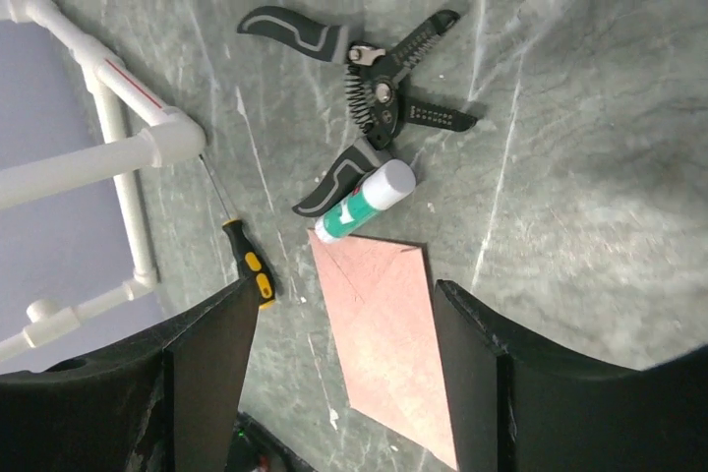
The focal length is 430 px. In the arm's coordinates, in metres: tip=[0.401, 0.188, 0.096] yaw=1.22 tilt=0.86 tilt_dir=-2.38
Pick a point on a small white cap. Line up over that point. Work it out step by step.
Small white cap: pixel (388, 186)
Going straight down, the gripper lands at: (485, 209)
Gap right in the picture: about -0.043 m
Gap up in the picture: about 0.004 m
Picture right, in the arm's axes = (cos(yaw), sin(yaw)) = (cos(1.22), sin(1.22)) = (0.344, 0.939)
Picture up, in the arm's axes = (-sin(yaw), cos(yaw)) = (-0.939, 0.344)
Move = gap right * picture right + gap up * picture up = -0.043 * (0.344, 0.939) + 0.004 * (-0.939, 0.344) = (-0.019, -0.039) m
Target = tip + move = (0.401, 0.188) + (-0.019, -0.039) = (0.382, 0.149) m
Length of the move = sqrt((-0.019)^2 + (-0.039)^2) = 0.043 m
Lined up already (within 0.02 m)? 0.043 >= 0.02, so no
